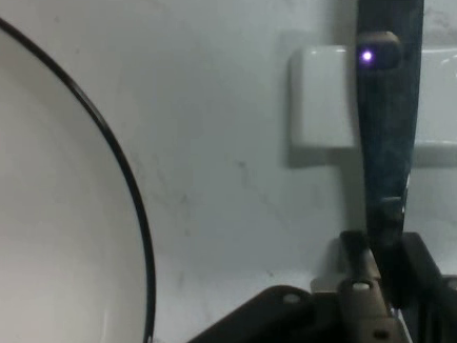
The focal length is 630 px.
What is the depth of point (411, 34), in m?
0.185
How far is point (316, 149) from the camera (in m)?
0.207
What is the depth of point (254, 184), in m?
0.207
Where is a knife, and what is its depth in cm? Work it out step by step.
Position in the image: (388, 53)
Edges: (356, 81), (418, 84)
Span in pixels = √((418 − 356)² + (84 − 81)²) = 62 px
True span ≈ 1.8 cm
Depth = focal length × true span / span in pixels = 630 × 1.8 / 62 = 18.3 cm
